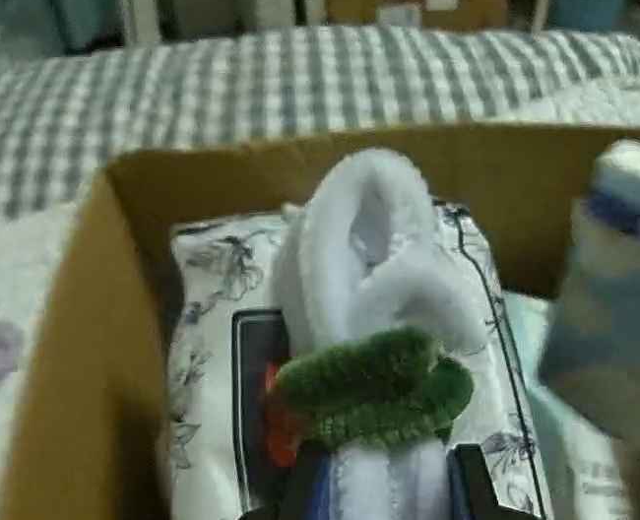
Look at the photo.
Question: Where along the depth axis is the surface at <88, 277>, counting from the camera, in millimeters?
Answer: ~188 mm

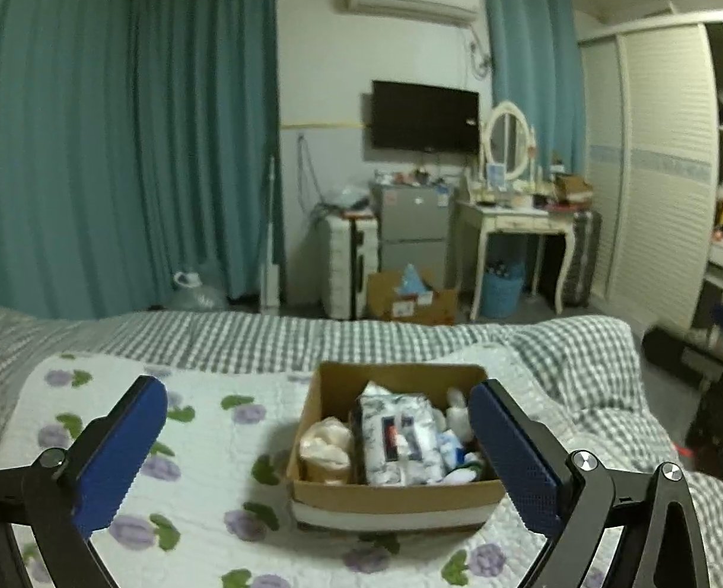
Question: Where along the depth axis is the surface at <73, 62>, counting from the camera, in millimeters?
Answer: ~996 mm

